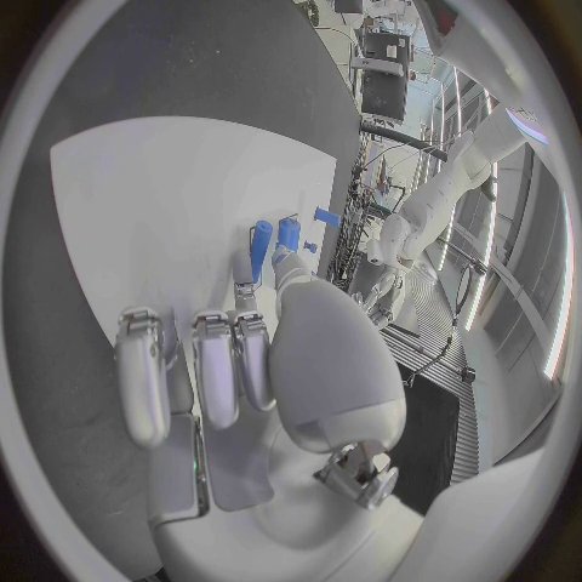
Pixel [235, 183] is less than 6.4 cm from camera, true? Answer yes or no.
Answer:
no
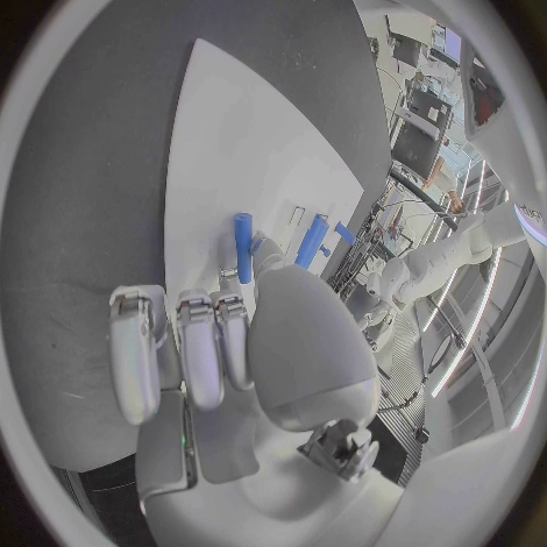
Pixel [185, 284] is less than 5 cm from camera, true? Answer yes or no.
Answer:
no
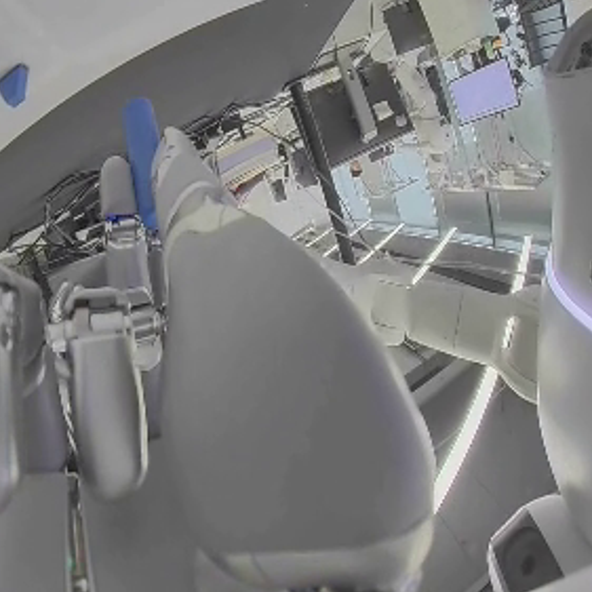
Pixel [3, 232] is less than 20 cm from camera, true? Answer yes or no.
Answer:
no
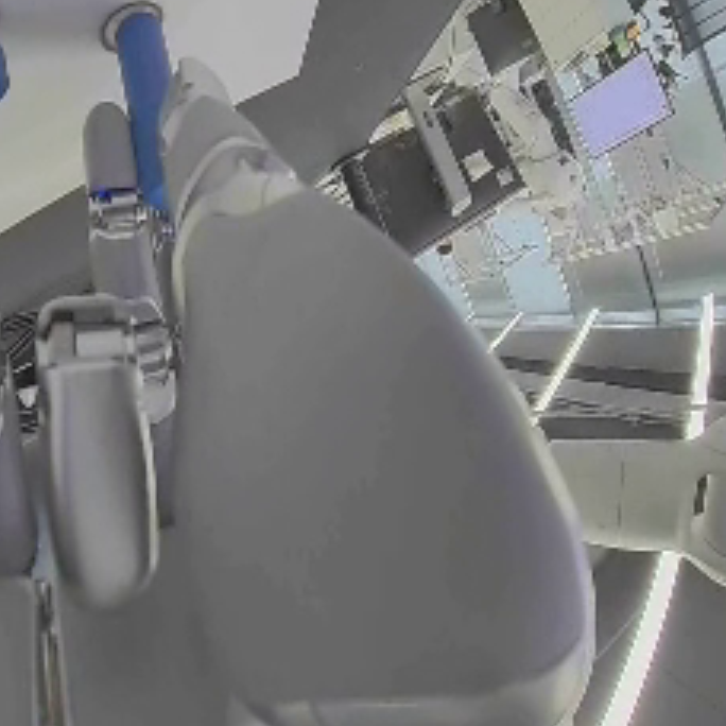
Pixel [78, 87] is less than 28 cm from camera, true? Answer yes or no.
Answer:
yes
